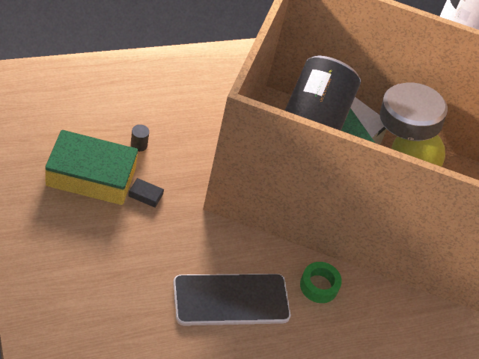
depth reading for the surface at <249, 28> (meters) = 2.58
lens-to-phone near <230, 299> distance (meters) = 1.12
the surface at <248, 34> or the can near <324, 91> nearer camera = can near <324, 91>
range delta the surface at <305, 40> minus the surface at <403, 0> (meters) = -1.49
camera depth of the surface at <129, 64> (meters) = 1.35
